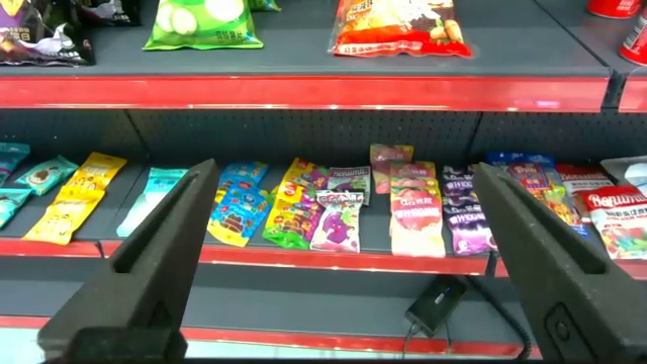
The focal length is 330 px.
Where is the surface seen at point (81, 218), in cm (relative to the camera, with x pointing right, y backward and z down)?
(-58.4, -79.2, 6.4)

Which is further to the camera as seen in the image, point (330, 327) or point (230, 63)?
point (330, 327)

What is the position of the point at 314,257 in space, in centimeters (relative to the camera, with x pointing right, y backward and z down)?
(-1.9, -70.3, 13.9)

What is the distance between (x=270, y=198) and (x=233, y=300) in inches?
16.64

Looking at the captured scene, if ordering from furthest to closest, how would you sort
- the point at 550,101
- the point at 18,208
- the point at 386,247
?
the point at 18,208, the point at 386,247, the point at 550,101

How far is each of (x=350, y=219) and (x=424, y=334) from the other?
472 millimetres

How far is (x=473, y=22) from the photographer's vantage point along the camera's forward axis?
49.7cm

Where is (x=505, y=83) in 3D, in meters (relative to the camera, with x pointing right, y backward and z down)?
(0.214, -0.386, -0.128)

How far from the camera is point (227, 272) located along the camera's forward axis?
107.4cm

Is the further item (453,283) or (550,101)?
(453,283)

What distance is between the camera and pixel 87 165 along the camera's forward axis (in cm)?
88.9

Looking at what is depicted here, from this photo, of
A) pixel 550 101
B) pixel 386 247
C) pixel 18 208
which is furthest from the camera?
pixel 18 208

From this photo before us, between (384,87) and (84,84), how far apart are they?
1.273ft

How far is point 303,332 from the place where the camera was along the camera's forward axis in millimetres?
962

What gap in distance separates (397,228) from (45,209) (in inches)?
34.45

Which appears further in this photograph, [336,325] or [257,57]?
[336,325]

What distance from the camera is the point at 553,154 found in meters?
0.83

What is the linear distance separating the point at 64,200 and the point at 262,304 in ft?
1.96

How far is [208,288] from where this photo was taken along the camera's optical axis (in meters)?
1.05

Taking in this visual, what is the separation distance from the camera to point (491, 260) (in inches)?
26.82

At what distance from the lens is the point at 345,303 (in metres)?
1.00

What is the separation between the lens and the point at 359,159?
88.7cm

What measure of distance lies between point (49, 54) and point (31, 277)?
113.2 cm
